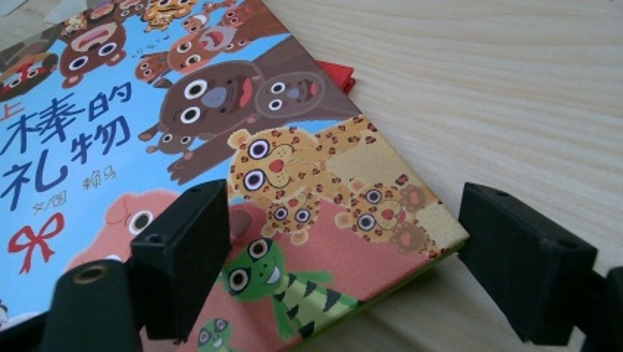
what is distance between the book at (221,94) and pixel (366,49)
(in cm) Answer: 8.4 cm
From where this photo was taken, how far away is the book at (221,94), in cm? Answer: 15.0 cm
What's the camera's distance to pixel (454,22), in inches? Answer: 6.7 in
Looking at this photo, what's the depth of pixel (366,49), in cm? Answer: 17.7 cm
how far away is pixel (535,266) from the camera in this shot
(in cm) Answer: 6.4 cm
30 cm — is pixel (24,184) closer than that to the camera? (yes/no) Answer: Yes
